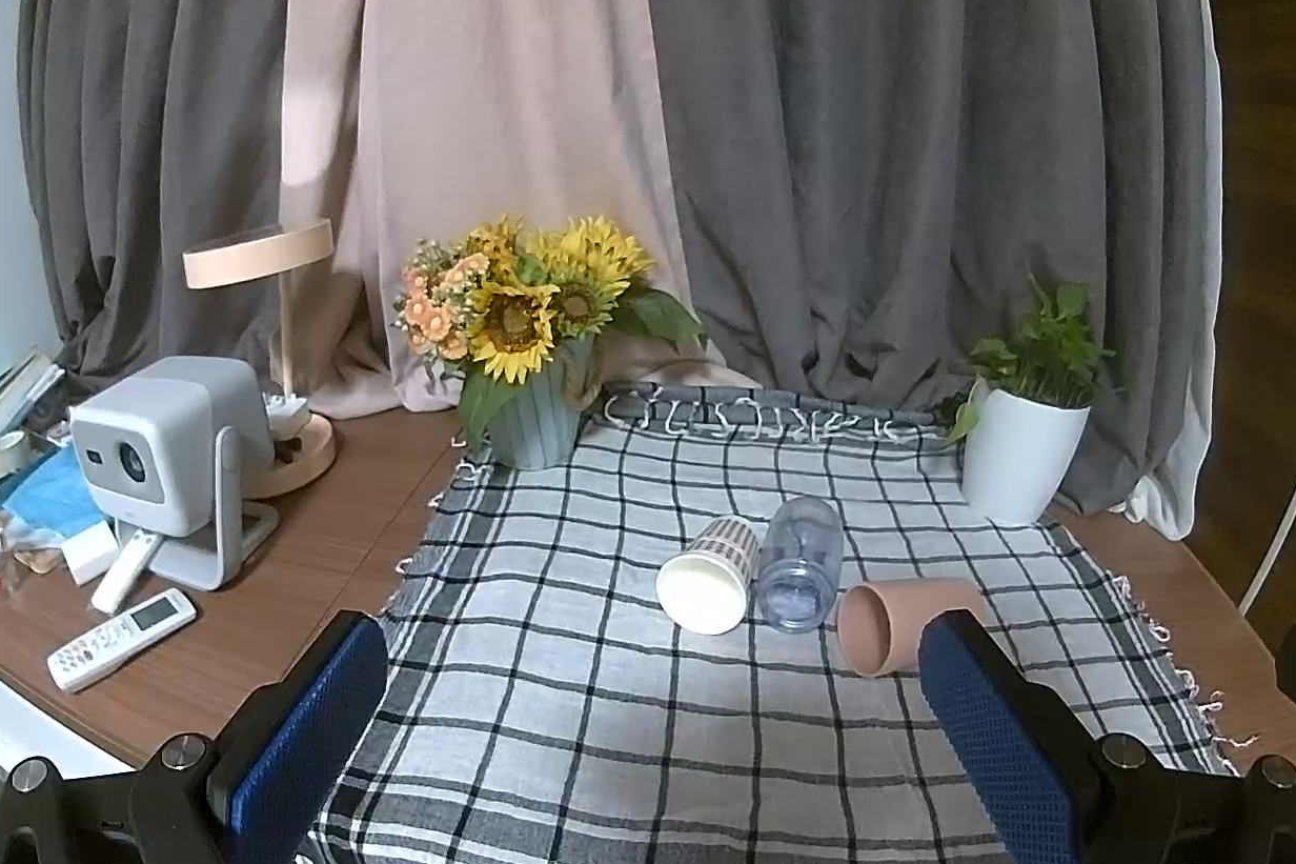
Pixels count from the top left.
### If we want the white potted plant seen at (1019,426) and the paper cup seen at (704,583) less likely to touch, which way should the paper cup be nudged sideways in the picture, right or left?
Left

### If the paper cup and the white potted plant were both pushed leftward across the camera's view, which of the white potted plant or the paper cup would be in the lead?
The paper cup

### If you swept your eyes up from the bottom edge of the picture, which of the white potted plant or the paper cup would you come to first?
The paper cup

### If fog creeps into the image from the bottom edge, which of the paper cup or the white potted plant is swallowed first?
The paper cup

